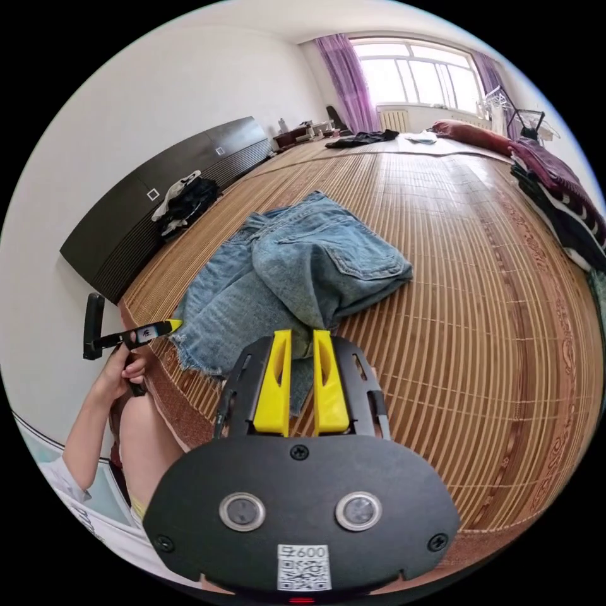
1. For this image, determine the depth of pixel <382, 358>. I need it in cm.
19.9
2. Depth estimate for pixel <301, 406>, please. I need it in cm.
19.8
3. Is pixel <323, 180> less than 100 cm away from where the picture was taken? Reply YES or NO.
YES.
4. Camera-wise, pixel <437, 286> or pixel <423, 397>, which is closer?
pixel <423, 397>
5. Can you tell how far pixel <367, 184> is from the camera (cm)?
44.2
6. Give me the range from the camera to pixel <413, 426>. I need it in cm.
14.4
